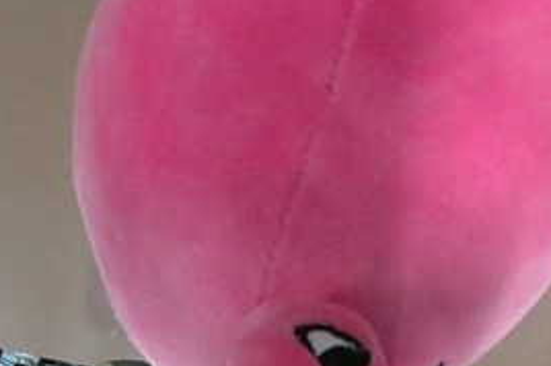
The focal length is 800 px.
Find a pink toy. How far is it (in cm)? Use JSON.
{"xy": [352, 91], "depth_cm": 15.7}
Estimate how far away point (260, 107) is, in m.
0.156
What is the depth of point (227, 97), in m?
0.158
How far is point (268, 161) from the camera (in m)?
0.154
